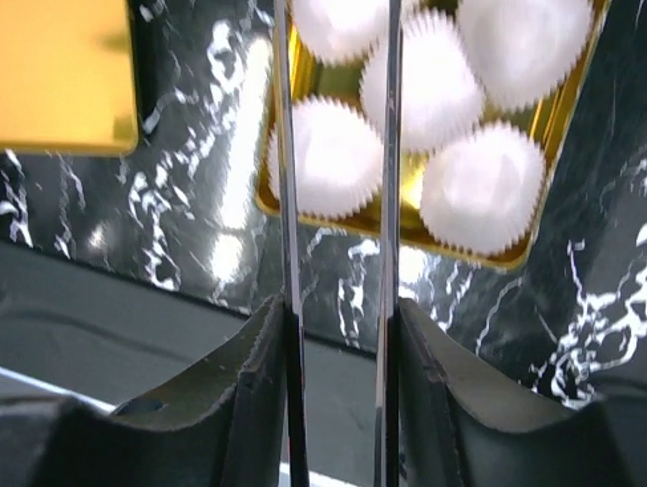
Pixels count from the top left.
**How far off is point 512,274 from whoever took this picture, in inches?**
About 14.0 in

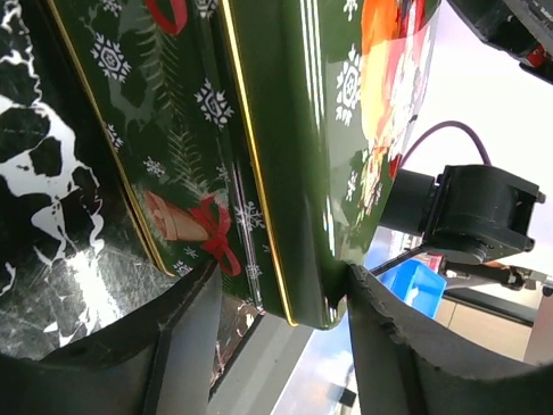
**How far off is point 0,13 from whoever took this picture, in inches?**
About 3.7 in

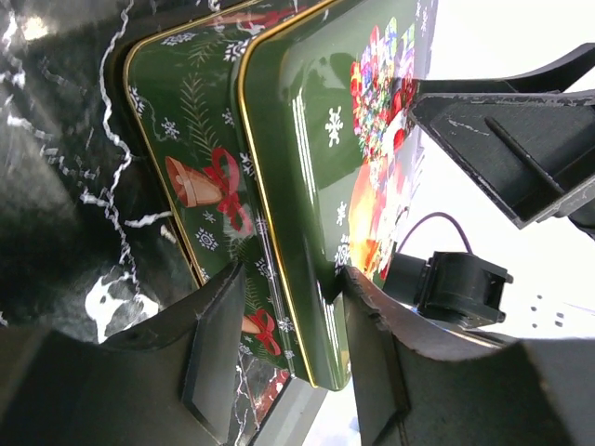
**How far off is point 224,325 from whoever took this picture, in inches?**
About 3.7 in

